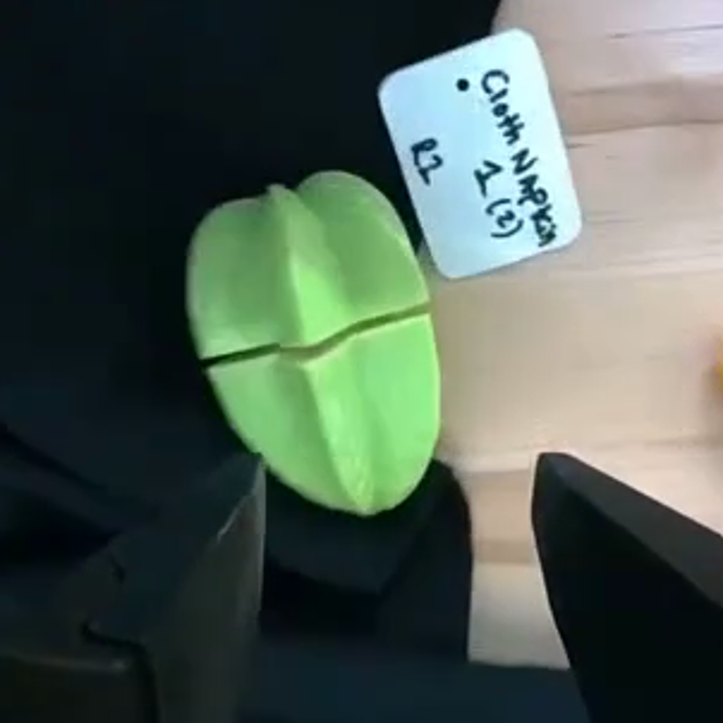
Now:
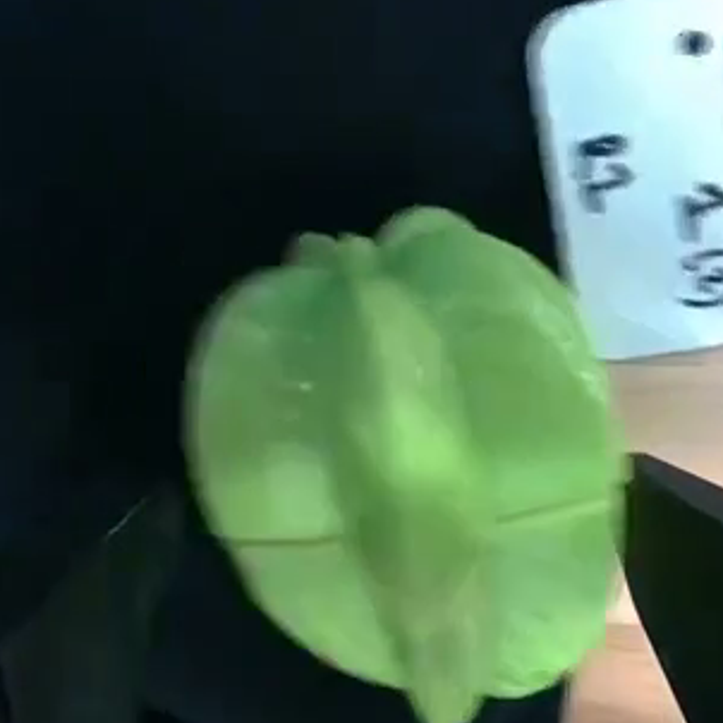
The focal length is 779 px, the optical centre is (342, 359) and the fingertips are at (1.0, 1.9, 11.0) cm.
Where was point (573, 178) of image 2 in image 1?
[414, 166]
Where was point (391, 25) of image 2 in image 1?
[302, 86]
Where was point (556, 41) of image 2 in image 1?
[391, 90]
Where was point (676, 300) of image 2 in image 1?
[487, 234]
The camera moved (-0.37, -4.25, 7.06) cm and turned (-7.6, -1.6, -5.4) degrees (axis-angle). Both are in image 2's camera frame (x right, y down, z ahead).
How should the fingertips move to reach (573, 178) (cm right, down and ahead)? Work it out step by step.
Match in image 1: (414, 166)
Lens distortion: small
Corrected for the turn = (414, 166) rotated by (7.6, 1.6, 5.4) degrees = (463, 60)
Parallax in y = 60 - 178 = -118 px
Pixels from centre = 60 - 359 = -299 px
Depth = (focal length × move down - pixels from centre × move ahead) / parallax = (779 × (-4.25) - (-299) × 7.06) / (-118) = (-3310.75 - (-2110.94)) / (-118) = -1199.81 / (-118) = 10.2 cm
Right of the camera = (x - centre x) × depth / focal length = (573 - 342) × 10.2 / 779 = 3.0 cm
Down from the camera = (y - centre y) × depth / focal length = (178 - 359) × 10.2 / 779 = -2.4 cm
Offset = (right, down, depth) - fingertips = (3.0, -2.4, 10.2) - (1.0, 1.9, 11.0) = (2.0, -4.3, -0.8) cm
Between the fingers? no
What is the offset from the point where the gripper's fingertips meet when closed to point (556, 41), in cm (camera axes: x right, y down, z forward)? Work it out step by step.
Match in image 1: (391, 90)
Lens distortion: small
Corrected for the turn = (391, 90) rotated by (7.6, 1.6, 5.4) degrees = (448, -25)
Parallax in x = 448 - 556 = -108 px
Pixels from centre = 448 - 342 = 106 px
Depth = (focal length × move right - pixels from centre × move ahead) / parallax = (779 × (-0.37) - 106 × 7.06) / (-108) = (-288.23 - 748.36) / (-108) = -1036.59 / (-108) = 9.6 cm
Right of the camera = (x - centre x) × depth / focal length = (556 - 342) × 9.6 / 779 = 2.6 cm
Down from the camera = (y - centre y) × depth / focal length = (41 - 359) × 9.6 / 779 = -3.9 cm
Offset = (right, down, depth) - fingertips = (2.6, -3.9, 9.6) - (1.0, 1.9, 11.0) = (1.6, -5.8, -1.4) cm
Between the fingers? no
